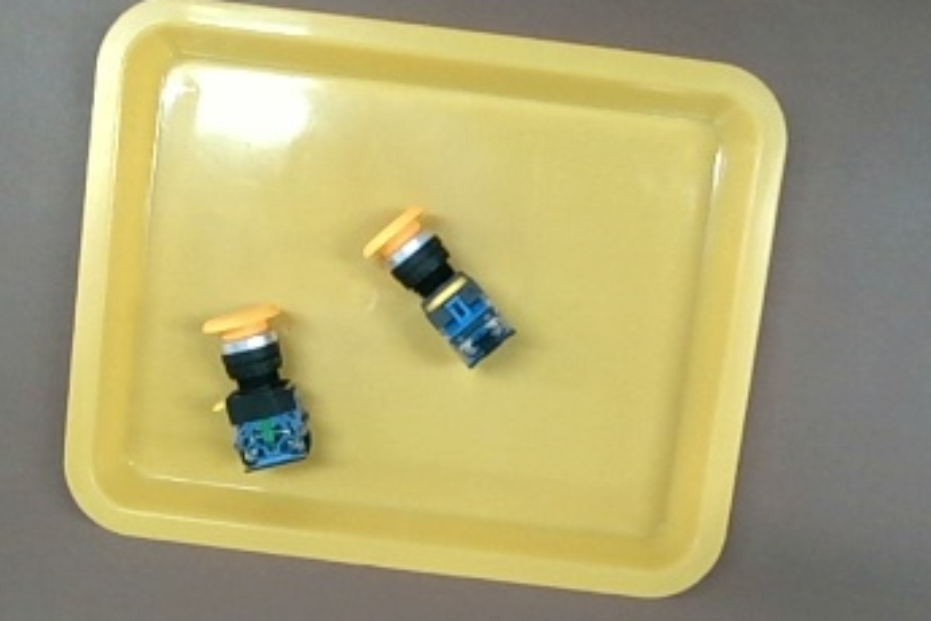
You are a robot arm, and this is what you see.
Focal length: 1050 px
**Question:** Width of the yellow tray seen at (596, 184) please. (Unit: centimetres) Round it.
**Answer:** 34 centimetres

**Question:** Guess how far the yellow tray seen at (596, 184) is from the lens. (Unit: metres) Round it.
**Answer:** 0.53 metres

